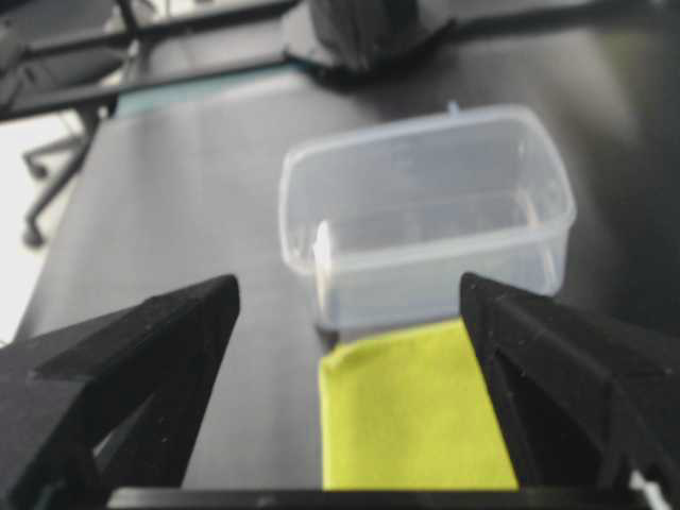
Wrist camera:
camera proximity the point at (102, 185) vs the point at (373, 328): point at (373, 328)
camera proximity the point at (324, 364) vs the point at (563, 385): point at (563, 385)
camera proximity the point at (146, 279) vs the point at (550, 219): point at (550, 219)
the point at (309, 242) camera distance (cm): 54.1
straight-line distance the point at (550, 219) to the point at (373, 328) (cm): 14.3
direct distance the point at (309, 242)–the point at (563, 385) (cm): 44.9
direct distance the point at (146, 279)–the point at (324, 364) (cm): 18.5
